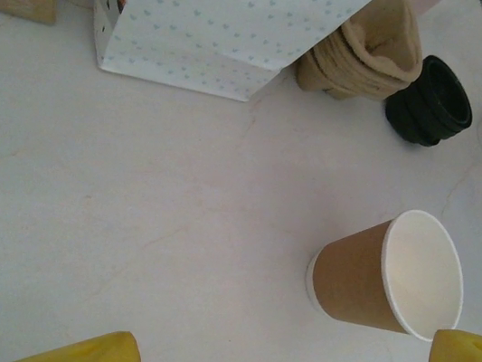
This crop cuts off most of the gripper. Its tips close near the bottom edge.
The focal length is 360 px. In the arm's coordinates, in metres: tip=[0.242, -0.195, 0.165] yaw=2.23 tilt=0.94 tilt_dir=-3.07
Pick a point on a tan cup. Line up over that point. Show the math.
Tan cup: at (382, 296)
Going straight down, the gripper lands at: (133, 336)
Error right in the picture ≈ 0.121 m
Error up in the picture ≈ 0.021 m
Picture right, in the arm's axes = (cos(yaw), sin(yaw)) = (cos(2.23), sin(2.23)) = (-0.612, 0.790)
Picture up, in the arm's axes = (-sin(yaw), cos(yaw)) = (-0.790, -0.612)
Move = error right × picture right + error up × picture up = 0.121 × (-0.612, 0.790) + 0.021 × (-0.790, -0.612) = (-0.091, 0.083) m
Goal = tip + move = (0.242, -0.195) + (-0.091, 0.083) = (0.151, -0.112) m
Length of the move = √((-0.091)² + 0.083²) = 0.123 m
Lined up before moving (within 0.02 m)? 0.123 ≥ 0.02, so no
